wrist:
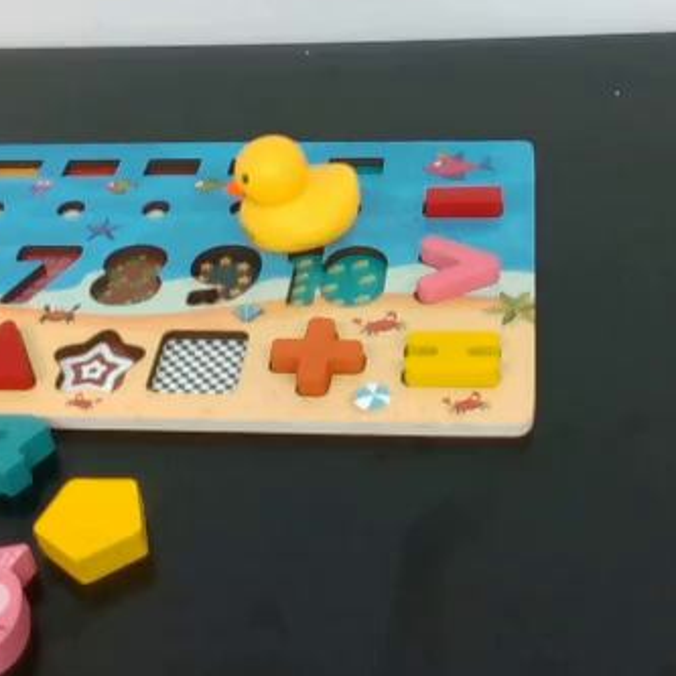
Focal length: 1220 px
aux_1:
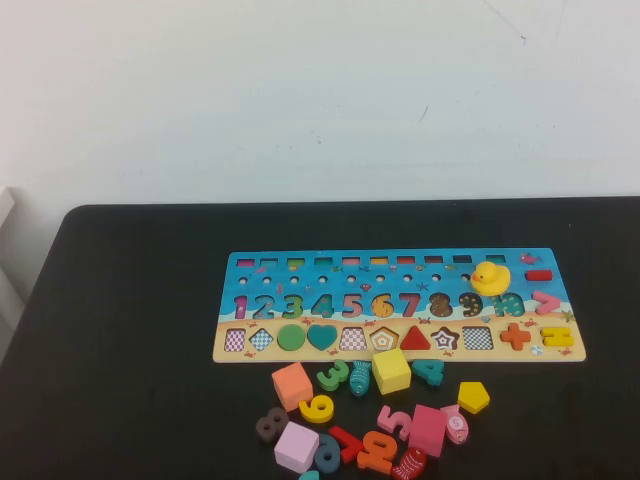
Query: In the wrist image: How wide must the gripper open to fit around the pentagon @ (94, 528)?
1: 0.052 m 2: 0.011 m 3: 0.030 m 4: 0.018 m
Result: 3
